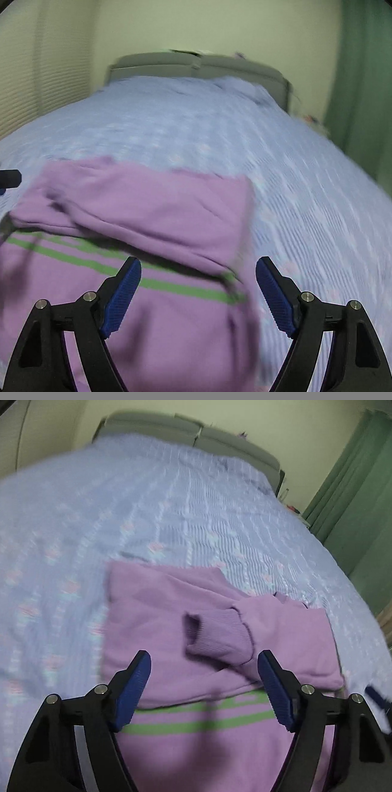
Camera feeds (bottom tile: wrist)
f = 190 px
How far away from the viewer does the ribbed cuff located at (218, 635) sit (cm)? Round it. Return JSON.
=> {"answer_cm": 18}
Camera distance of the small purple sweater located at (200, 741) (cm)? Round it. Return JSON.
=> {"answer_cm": 13}
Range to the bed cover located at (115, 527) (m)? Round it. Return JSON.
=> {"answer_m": 0.27}
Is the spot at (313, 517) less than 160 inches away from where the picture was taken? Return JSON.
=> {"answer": true}
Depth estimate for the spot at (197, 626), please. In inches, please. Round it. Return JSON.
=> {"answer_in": 8}
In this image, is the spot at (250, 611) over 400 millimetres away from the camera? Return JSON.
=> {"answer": false}
